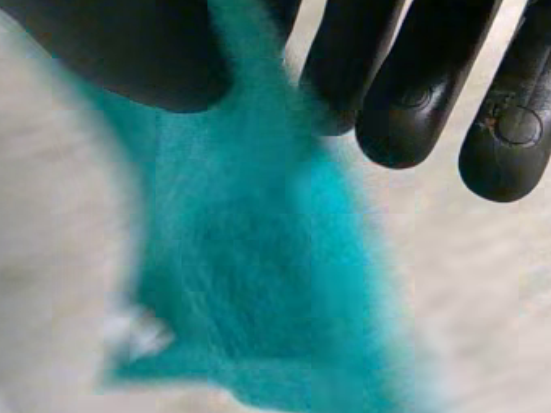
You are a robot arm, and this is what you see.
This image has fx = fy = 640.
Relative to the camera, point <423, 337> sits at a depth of 56.7 centimetres.
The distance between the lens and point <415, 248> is 56.9 centimetres.
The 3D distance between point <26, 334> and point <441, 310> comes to 37.2 centimetres.
